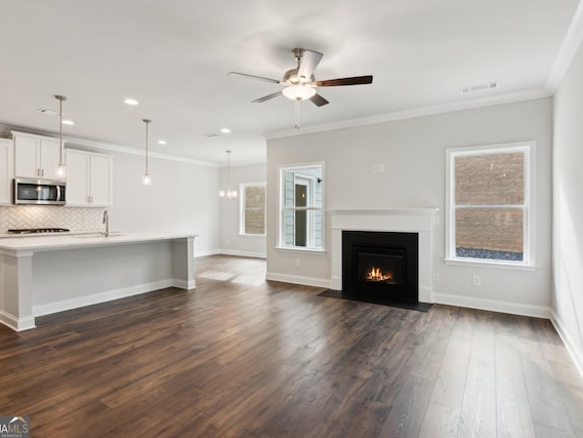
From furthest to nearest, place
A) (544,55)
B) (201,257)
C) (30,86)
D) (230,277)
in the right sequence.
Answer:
(201,257), (230,277), (30,86), (544,55)

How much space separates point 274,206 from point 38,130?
4489mm

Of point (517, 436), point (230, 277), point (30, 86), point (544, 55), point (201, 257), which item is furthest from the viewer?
point (201, 257)

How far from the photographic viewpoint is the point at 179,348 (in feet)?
10.3

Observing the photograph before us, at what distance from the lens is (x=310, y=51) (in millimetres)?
2728

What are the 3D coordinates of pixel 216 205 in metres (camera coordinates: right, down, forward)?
(-2.32, -0.41, 10.25)

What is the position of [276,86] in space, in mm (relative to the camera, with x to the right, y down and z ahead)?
(-189, -1622, 4059)

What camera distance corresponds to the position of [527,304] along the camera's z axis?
13.6 feet

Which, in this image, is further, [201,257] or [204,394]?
[201,257]

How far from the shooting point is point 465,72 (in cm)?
356

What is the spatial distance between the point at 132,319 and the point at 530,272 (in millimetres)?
4912

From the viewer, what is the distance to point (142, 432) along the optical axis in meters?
1.92

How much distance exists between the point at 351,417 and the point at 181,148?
7.00m

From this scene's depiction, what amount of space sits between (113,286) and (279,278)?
8.98 ft

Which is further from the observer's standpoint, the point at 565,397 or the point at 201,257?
the point at 201,257

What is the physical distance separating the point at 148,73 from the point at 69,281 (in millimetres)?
2857

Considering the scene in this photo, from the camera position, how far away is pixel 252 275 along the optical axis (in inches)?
267

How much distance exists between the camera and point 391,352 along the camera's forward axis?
3063 millimetres

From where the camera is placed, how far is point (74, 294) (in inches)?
173

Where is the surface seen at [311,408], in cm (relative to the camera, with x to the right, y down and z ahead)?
(13, 125, 218)

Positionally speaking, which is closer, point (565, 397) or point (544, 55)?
point (565, 397)

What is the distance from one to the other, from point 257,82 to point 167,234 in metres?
2.91

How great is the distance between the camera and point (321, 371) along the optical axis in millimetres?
2687
